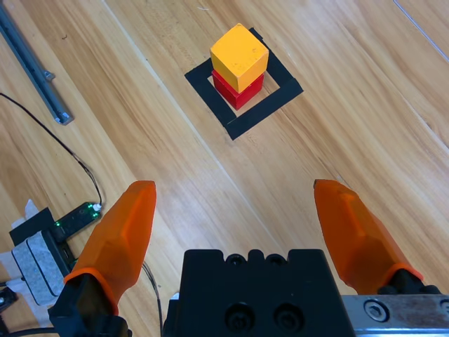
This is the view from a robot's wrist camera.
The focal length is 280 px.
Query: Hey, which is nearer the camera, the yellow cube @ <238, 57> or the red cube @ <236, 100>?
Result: The closer one is the yellow cube.
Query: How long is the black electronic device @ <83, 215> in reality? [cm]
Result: 5.7 cm or so.
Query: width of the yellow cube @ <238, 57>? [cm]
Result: Best guess: 5.2 cm.
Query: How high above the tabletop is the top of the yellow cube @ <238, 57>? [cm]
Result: Its top is 7.9 cm up.
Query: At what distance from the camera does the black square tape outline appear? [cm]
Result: That's 32.5 cm.
